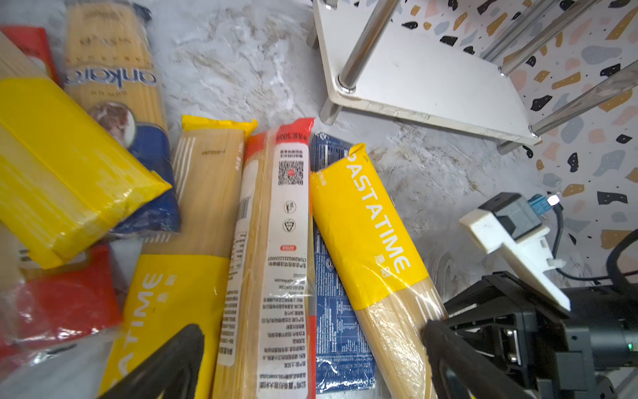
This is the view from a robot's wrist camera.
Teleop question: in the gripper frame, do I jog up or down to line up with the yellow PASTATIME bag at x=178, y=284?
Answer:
down
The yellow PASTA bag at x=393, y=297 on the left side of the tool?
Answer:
no
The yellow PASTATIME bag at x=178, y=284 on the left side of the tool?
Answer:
yes
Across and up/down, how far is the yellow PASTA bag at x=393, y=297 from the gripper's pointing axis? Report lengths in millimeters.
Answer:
right by 79 mm and down by 82 mm
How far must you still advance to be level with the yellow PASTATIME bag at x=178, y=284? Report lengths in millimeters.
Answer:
79 mm
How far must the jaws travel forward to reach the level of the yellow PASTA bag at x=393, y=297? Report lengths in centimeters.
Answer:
9.8 cm
